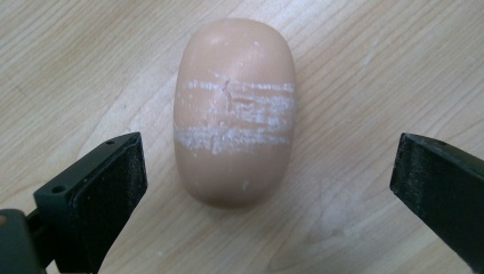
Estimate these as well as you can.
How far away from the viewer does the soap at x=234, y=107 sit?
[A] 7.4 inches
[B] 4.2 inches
B
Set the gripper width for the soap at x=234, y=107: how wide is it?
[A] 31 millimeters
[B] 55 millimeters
B
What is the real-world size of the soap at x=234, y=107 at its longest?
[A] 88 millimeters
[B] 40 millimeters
A
